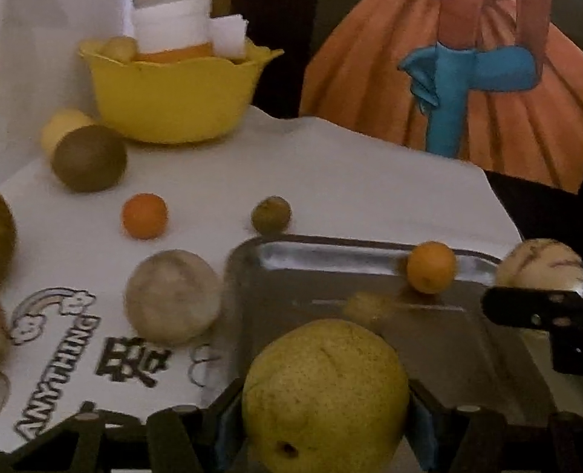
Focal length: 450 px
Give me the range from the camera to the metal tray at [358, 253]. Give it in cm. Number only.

30

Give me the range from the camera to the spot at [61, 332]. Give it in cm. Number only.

22

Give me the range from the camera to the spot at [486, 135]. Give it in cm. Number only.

76

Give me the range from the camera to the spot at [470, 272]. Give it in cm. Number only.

30

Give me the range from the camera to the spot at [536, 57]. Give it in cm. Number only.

67

